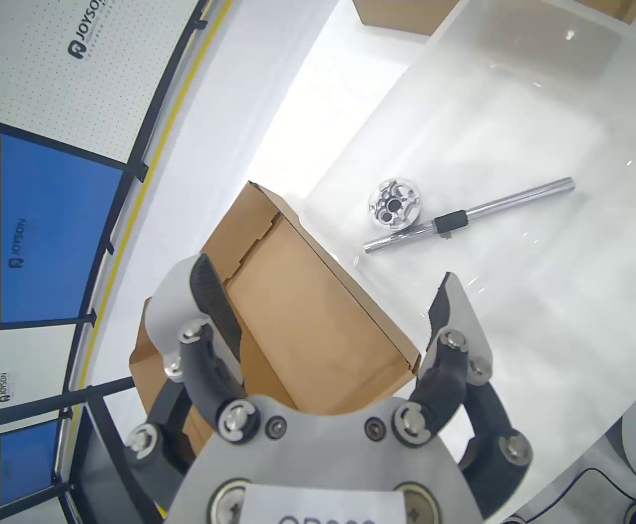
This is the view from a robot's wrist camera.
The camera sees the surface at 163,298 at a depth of 3.6 in.
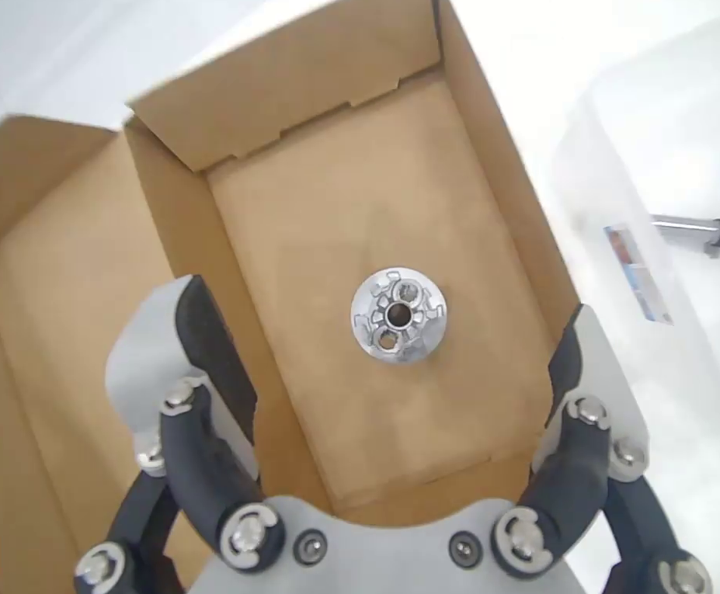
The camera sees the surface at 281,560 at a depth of 2.4 in.
